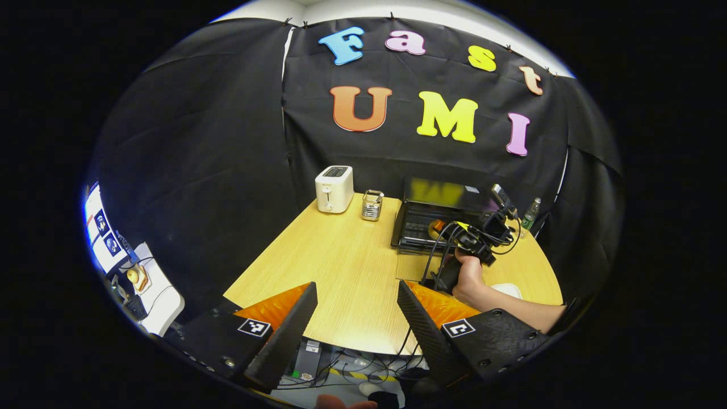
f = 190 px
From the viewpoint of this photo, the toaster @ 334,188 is sixty-eight centimetres away.
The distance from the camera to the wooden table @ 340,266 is fifty centimetres.
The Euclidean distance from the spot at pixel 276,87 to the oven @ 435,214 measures ninety-four centimetres.
